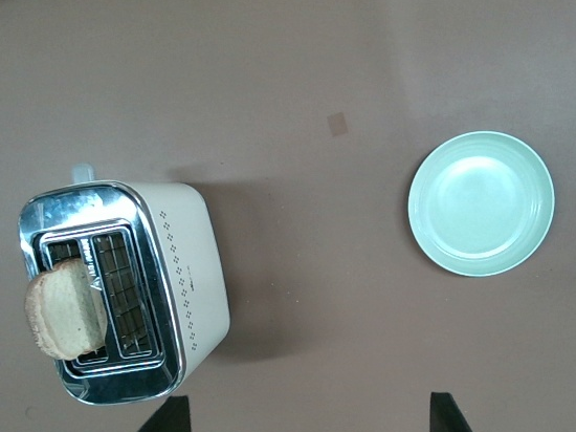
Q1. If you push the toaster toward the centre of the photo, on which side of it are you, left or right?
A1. left

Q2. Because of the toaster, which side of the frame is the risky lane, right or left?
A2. left

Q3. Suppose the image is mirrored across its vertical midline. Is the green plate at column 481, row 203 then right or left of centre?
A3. left

